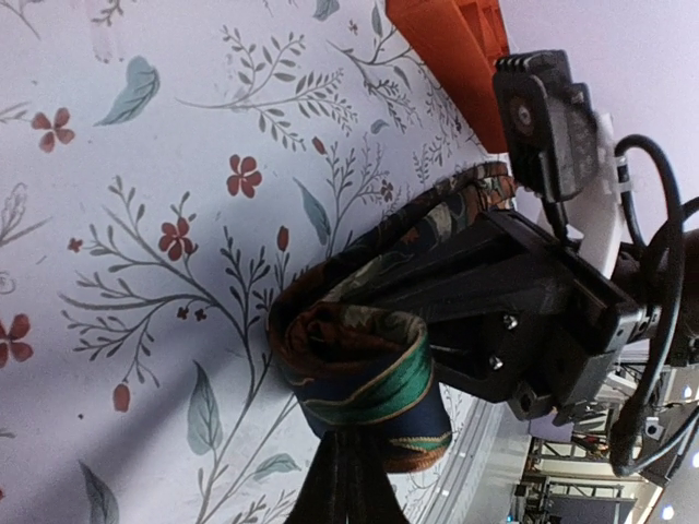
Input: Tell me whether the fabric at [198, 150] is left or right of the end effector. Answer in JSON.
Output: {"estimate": "left"}
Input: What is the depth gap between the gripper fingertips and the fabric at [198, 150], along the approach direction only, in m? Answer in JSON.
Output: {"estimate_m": 0.054}
